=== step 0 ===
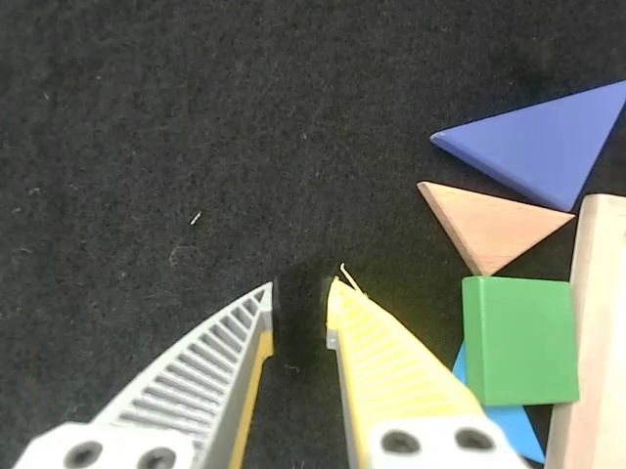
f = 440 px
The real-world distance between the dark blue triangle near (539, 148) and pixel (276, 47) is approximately 87 mm.
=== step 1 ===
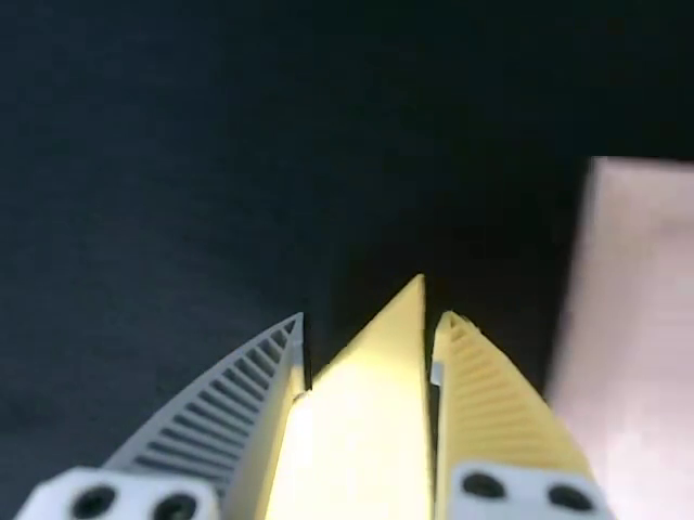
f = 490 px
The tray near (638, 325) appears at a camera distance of 102 mm.
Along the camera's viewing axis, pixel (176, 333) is 131 mm out.
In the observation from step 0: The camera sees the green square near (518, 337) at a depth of 129 mm.
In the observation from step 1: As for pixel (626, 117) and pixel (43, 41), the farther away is pixel (43, 41).
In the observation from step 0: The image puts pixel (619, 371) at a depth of 137 mm.
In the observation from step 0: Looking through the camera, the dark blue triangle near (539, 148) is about 137 mm away.
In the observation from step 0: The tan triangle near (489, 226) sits 133 mm from the camera.
